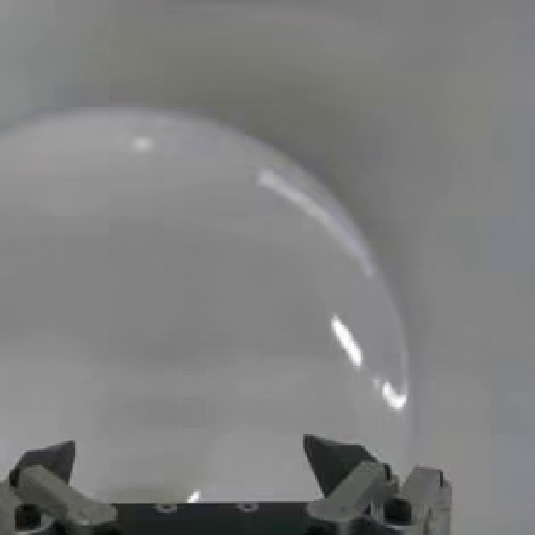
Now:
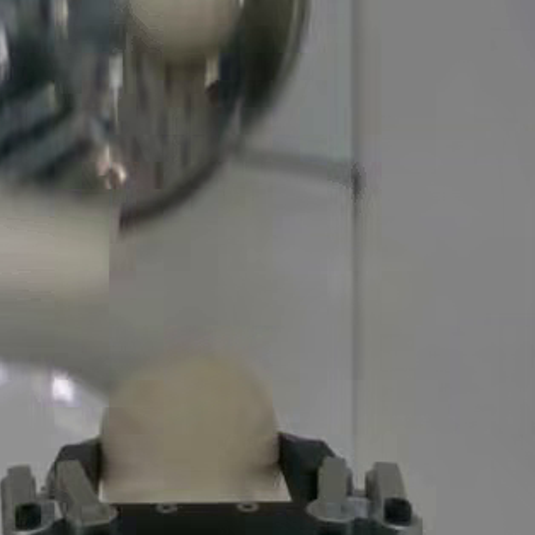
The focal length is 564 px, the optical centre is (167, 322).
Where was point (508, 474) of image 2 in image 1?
out of view
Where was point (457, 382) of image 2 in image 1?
out of view
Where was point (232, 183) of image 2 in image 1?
out of view
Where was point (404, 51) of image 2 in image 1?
out of view
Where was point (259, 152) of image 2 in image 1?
out of view
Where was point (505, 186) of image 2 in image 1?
out of view
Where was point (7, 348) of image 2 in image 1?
[160, 103]
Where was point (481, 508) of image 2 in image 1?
out of view
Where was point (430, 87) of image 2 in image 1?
out of view
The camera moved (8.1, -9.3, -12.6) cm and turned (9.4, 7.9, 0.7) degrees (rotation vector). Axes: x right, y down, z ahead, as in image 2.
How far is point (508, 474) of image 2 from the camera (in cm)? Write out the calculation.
Match in image 1: out of view, so can't triangulate
Estimated depth ≈ 58.1 cm
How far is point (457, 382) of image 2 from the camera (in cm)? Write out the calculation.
Match in image 1: out of view, so can't triangulate
Estimated depth ≈ 57.7 cm
